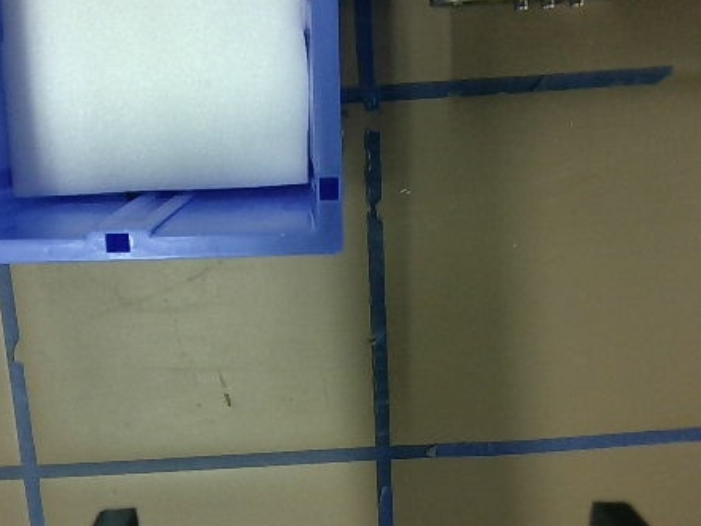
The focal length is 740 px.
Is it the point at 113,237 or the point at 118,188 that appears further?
the point at 118,188

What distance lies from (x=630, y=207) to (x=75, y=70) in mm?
339

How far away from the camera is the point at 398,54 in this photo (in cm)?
43.3

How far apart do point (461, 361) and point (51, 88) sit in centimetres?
30.0

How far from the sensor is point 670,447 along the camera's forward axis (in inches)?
19.61

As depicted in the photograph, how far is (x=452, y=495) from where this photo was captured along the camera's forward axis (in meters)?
0.500

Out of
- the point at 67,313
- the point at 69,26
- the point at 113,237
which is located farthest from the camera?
the point at 67,313

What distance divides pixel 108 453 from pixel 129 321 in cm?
9.4

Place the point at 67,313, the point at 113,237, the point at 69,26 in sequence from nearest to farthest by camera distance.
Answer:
the point at 113,237 < the point at 69,26 < the point at 67,313

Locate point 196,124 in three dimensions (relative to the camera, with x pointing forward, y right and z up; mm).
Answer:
(420, -89, 80)

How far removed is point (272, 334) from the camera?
0.469 metres

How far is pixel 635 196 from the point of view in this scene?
0.459 metres

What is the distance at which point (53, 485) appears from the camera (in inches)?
19.16

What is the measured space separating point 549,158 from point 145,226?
246mm

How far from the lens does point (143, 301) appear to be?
0.461 meters

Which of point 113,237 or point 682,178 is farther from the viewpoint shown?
point 682,178

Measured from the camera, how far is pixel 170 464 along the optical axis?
19.16 inches

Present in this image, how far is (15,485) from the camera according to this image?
0.486 m

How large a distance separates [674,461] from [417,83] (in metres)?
0.301

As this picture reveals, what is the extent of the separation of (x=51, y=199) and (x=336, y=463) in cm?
24.8

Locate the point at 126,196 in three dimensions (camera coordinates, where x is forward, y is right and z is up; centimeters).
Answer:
(43.0, -13.3, 4.0)

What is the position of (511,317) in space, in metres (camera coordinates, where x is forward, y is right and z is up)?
(0.473, 0.101, -0.034)
